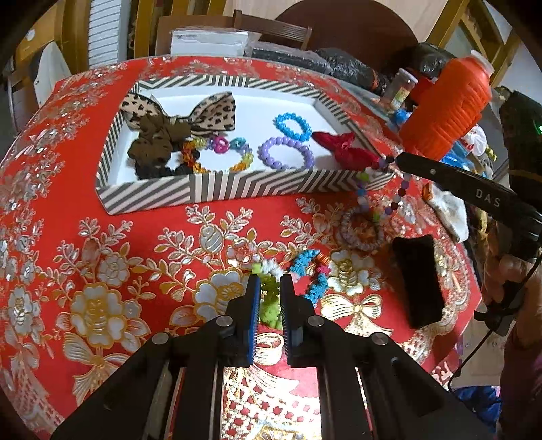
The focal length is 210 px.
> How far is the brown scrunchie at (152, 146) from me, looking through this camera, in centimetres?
16.2 cm
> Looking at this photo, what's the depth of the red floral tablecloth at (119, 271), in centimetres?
12.5 cm
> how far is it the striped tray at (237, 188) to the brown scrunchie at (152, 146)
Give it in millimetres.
94 mm
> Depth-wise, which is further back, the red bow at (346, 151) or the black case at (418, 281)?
the red bow
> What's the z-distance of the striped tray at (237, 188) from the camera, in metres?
0.173 m
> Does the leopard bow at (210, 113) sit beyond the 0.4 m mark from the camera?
no
